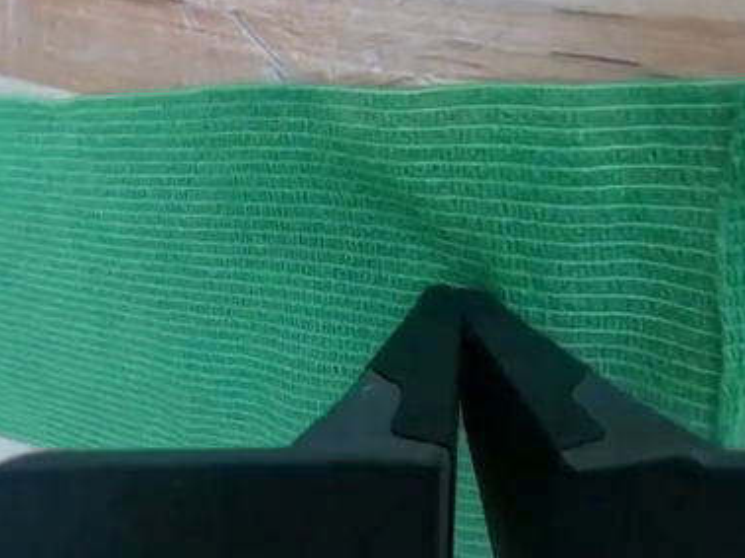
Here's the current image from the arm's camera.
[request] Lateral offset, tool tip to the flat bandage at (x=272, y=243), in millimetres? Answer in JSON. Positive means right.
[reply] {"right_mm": -33}
